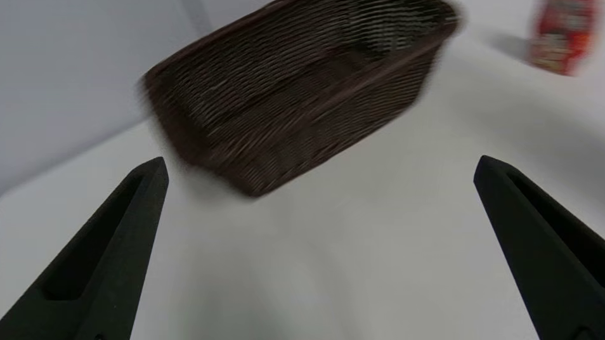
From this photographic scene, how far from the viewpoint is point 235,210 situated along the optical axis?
422 millimetres

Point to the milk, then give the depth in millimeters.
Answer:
(565, 24), 404 millimeters

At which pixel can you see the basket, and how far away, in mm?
[296,81], 532 mm

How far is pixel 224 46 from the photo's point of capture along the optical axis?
478 millimetres

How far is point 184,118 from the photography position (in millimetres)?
459

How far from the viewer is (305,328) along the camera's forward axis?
0.319m

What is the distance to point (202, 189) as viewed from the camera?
1.499ft

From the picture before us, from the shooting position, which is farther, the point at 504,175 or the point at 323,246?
the point at 323,246

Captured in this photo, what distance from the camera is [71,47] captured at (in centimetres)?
50.7

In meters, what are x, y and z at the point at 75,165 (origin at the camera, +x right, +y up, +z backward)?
(-0.313, 0.006, -0.557)

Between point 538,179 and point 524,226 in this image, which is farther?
point 538,179

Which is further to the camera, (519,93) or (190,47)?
(190,47)

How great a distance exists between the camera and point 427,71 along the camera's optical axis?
16.62 inches

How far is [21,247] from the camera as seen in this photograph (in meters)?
0.471

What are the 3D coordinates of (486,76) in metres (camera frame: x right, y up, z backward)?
(0.204, 0.103, -0.461)

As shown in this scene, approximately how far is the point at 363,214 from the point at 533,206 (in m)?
0.282

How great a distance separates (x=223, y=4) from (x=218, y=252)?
347 mm

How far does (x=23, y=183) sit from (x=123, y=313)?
23.47 inches

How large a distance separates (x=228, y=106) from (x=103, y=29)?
7.21 inches
